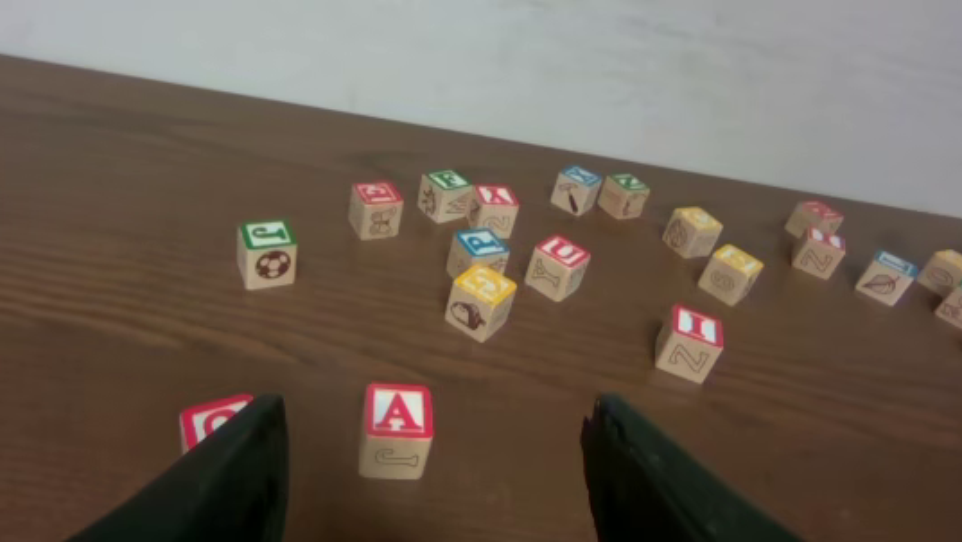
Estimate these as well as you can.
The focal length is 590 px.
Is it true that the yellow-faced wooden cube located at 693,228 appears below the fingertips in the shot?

no

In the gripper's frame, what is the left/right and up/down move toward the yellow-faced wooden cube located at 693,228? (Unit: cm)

21.0 centimetres to the right; 14.1 centimetres down

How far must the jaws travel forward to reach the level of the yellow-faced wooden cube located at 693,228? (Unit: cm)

34.8 centimetres

